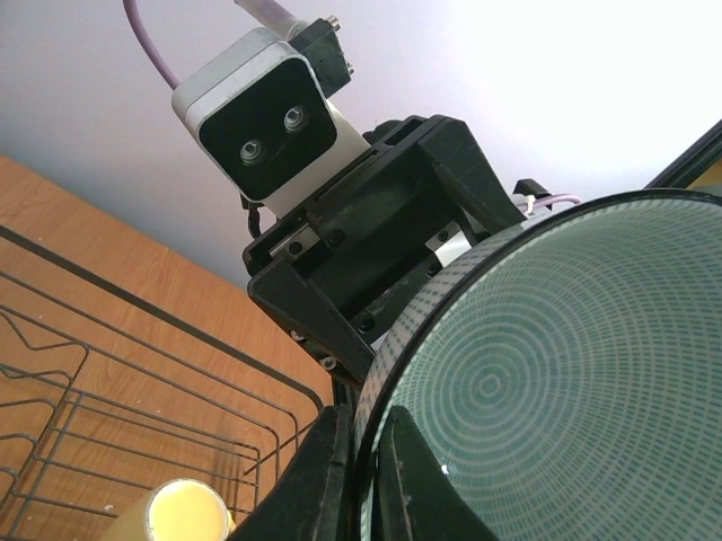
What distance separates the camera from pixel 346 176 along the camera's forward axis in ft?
0.599

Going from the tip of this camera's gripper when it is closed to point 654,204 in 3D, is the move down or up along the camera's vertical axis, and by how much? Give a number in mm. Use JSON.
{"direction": "up", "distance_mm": 48}

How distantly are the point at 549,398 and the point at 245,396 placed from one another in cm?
50.6

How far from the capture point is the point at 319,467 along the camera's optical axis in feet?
0.214

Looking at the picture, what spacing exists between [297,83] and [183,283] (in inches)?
23.26

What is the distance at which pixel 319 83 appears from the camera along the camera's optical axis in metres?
0.151

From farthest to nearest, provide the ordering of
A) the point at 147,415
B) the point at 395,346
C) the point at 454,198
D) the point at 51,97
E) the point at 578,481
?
the point at 51,97 > the point at 147,415 > the point at 454,198 > the point at 578,481 > the point at 395,346

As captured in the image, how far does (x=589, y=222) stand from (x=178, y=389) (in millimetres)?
518

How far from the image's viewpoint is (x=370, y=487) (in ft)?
0.258

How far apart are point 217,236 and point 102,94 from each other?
268 millimetres

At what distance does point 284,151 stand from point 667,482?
0.521 ft

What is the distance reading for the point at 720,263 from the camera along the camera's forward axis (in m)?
0.101

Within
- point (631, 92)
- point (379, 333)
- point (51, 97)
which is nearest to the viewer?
point (379, 333)

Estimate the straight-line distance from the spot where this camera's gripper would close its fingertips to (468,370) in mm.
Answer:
50

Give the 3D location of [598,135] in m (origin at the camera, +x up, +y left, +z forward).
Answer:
(0.236, -0.419, 0.760)

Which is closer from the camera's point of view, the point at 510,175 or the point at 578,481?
the point at 578,481

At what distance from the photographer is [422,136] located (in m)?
0.171

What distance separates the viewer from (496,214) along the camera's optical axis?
5.65 inches

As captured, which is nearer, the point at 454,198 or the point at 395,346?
the point at 395,346

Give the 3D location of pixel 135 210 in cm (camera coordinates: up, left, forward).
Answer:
(10.2, 36.5, 72.3)

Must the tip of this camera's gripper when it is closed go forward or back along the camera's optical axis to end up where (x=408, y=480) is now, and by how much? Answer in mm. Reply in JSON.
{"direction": "back", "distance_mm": 34}

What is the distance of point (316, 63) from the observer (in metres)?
0.145

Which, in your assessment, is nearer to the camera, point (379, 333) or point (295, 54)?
point (295, 54)

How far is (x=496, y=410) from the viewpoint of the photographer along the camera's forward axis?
0.140 metres

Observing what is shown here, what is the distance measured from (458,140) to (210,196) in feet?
2.094

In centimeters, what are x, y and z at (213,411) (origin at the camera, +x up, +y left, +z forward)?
(-16.8, 17.2, 52.6)

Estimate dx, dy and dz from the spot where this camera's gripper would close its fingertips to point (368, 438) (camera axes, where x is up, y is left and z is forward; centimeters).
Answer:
(0.5, -0.1, -1.6)
